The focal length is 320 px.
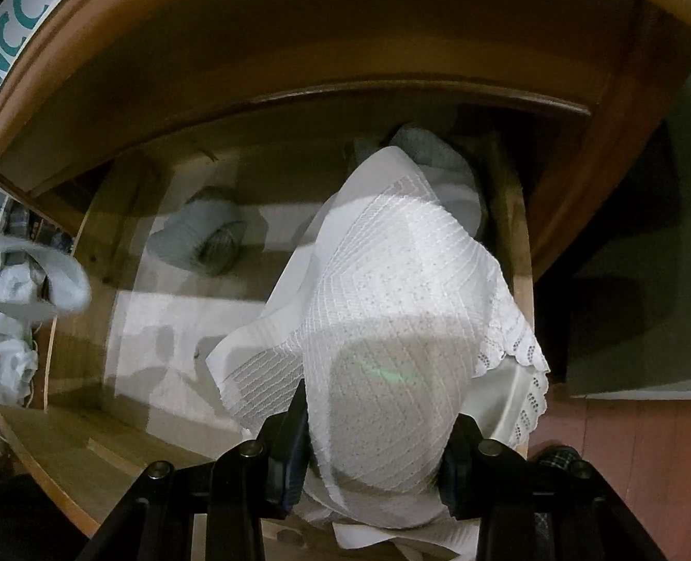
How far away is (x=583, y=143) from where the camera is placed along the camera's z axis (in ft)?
0.32

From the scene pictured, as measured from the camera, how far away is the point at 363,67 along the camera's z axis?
0.09 metres

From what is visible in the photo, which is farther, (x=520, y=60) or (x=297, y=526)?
(x=297, y=526)

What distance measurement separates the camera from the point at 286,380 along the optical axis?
0.12 m

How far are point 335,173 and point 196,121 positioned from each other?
147 mm

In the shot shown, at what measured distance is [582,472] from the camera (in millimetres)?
54

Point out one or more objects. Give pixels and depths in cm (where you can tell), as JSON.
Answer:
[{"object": "drawer", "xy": [129, 317], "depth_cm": 25.8}, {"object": "rolled grey garment", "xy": [206, 245]}]

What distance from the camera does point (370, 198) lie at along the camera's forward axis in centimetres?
9.4

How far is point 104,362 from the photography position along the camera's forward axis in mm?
248

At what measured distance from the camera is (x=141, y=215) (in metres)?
0.29

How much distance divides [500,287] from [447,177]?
0.10m

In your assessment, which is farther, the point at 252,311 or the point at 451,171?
the point at 252,311

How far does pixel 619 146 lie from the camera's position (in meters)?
0.08

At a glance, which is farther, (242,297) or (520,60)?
(242,297)

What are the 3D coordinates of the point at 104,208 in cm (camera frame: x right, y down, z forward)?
(-24.4, -7.8, 24.9)

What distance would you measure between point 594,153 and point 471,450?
0.12 m

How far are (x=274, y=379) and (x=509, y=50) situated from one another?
14.3 cm

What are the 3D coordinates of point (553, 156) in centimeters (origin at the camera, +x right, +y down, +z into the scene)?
(9.8, -6.3, 12.2)
